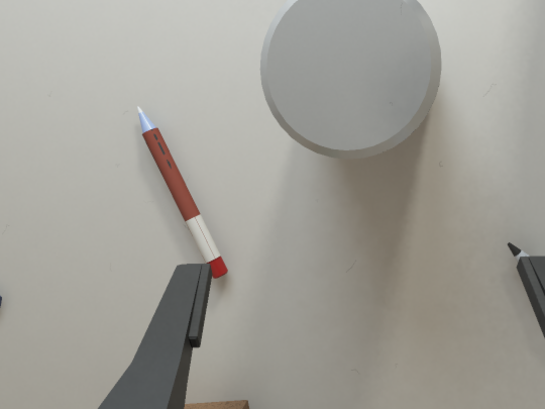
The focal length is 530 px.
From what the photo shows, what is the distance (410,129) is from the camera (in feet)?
0.685

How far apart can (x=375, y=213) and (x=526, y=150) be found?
95mm

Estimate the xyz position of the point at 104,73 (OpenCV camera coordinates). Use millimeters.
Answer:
(-110, -87, 359)

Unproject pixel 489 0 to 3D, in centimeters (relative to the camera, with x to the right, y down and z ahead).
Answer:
(12.2, -11.4, 28.7)

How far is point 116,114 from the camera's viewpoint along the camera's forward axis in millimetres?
363

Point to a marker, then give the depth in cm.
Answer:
[182, 196], 34.9 cm

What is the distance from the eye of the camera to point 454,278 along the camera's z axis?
321 mm

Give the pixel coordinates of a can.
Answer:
(350, 65)

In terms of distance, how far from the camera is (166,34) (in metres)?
0.343

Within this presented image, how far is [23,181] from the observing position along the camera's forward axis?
1.286ft

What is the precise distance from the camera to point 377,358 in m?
0.344

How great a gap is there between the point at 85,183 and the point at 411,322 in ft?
0.782

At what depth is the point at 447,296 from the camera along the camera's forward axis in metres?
0.324

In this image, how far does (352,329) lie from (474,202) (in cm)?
11.3

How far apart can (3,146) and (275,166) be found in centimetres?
19.8

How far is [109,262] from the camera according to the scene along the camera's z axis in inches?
15.17
